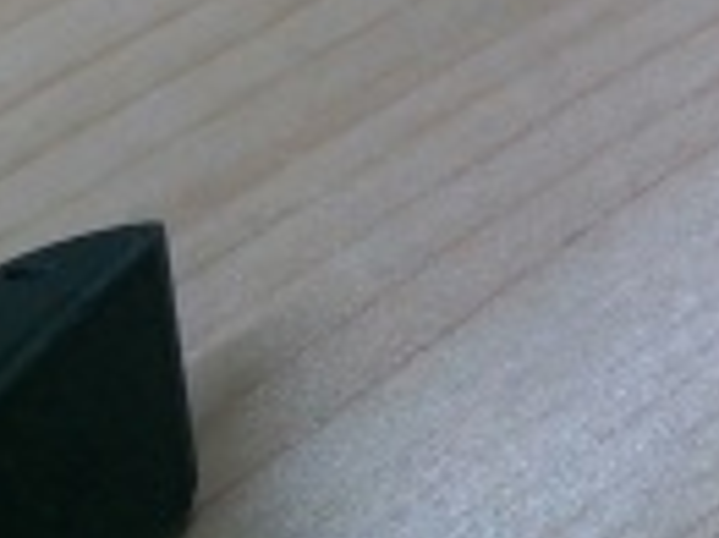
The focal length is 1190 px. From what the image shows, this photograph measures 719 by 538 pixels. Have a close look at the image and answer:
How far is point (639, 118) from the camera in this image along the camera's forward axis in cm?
14.5

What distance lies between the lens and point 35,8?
0.557 ft

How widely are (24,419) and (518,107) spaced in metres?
0.085

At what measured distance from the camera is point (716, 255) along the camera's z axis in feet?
0.446

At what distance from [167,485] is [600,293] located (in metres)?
0.057

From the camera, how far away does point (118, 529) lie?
0.094 meters

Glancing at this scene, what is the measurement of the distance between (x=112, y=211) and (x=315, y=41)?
0.109 feet

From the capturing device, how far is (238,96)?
15.8 centimetres

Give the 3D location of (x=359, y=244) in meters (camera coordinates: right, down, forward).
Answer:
(0.001, -0.003, 0.146)

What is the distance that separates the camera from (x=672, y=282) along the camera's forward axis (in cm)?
13.6

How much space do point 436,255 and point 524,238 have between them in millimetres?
11

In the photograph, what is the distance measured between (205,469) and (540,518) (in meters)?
0.037

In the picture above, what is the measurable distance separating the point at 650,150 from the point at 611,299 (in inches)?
0.80

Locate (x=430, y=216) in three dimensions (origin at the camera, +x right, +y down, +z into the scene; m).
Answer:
(0.009, -0.006, 0.146)

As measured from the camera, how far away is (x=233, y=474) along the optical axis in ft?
0.451

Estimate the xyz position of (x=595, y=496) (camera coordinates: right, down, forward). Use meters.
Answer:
(0.026, 0.025, 0.128)

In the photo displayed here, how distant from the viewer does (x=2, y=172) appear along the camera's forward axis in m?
0.160

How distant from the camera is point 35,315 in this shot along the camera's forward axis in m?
0.085
